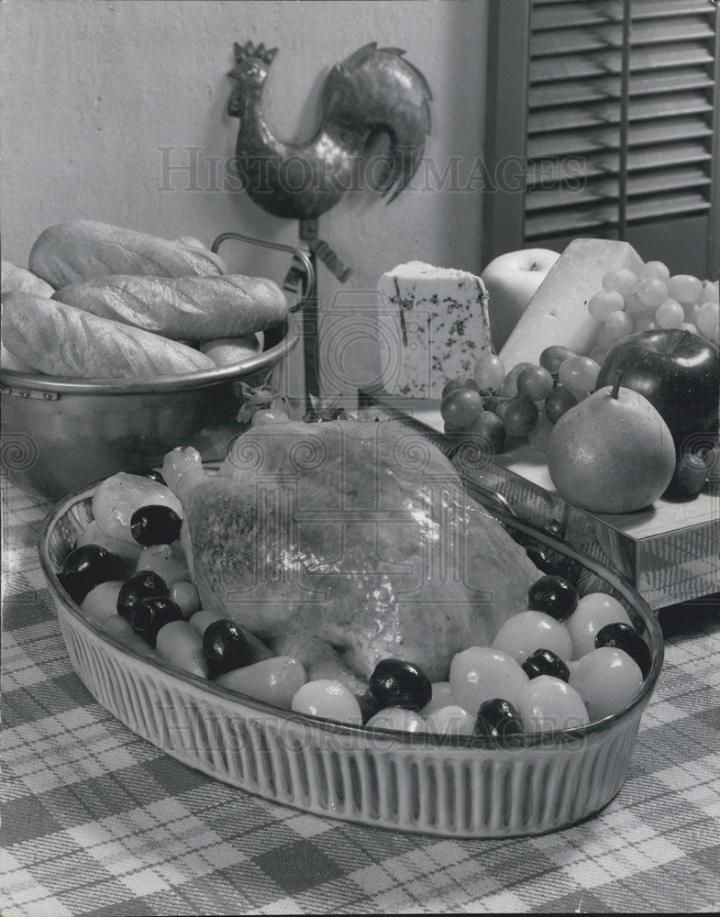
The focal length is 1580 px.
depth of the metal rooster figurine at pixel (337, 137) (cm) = 134.5
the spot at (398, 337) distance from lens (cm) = 120.5
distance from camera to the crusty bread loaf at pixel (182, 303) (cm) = 116.5
